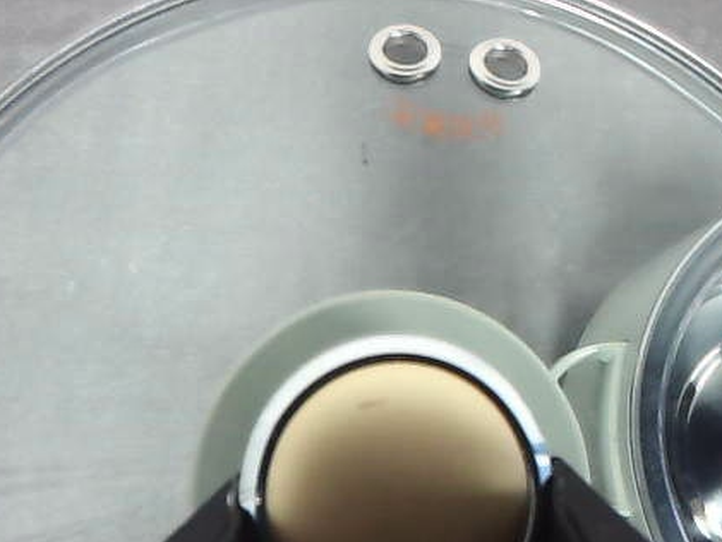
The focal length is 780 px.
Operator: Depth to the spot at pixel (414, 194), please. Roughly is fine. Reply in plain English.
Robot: 49 centimeters.
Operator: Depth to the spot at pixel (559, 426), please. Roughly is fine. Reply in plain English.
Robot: 13 centimeters.
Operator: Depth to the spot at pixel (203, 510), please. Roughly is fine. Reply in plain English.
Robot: 11 centimeters.
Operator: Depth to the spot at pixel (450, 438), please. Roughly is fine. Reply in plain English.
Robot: 11 centimeters.
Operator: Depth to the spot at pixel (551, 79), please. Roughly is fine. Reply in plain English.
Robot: 51 centimeters.
